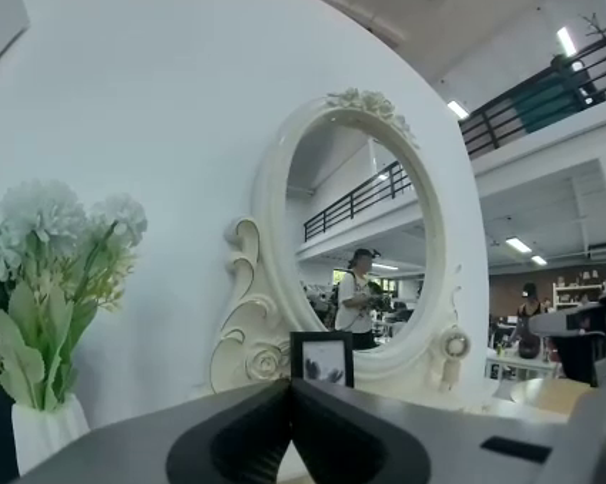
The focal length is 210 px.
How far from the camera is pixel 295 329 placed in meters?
0.330

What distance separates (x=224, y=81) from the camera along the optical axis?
1.389 ft

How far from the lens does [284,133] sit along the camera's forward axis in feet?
1.356

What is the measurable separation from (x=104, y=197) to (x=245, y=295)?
312 mm

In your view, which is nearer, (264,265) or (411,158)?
(264,265)

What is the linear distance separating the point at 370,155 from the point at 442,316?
475 mm

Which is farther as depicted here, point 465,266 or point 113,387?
point 465,266

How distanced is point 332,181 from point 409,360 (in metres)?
0.453

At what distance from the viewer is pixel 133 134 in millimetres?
332

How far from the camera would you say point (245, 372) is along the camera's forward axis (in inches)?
11.11

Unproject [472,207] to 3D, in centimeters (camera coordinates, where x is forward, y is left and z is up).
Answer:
(77.9, -69.7, 16.1)

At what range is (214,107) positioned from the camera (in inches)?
15.92

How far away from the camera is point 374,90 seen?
24.11 inches

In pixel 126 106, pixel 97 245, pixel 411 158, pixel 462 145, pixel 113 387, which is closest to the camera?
pixel 97 245

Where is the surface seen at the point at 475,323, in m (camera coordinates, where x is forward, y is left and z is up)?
(0.613, -0.609, -0.264)

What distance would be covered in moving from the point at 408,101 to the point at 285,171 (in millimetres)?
664

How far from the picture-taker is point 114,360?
0.242 meters

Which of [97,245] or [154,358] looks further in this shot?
[154,358]

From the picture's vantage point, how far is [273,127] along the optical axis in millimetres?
440

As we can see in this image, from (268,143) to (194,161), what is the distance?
153 millimetres

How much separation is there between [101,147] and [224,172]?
0.831 feet

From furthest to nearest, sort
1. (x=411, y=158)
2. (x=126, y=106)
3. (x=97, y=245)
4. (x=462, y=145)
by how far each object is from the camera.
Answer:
1. (x=462, y=145)
2. (x=411, y=158)
3. (x=126, y=106)
4. (x=97, y=245)

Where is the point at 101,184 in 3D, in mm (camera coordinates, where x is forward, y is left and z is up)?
(295, 356, 118)
